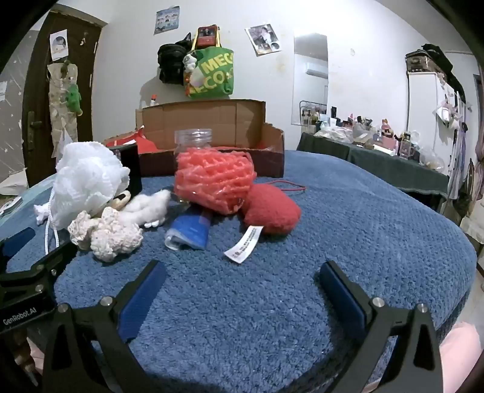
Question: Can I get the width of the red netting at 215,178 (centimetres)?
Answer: 6 centimetres

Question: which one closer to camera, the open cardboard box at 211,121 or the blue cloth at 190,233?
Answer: the blue cloth

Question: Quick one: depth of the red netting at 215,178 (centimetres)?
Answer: 14 centimetres

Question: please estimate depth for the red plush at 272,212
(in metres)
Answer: 0.13 metres

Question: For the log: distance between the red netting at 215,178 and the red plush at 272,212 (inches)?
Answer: 2 inches

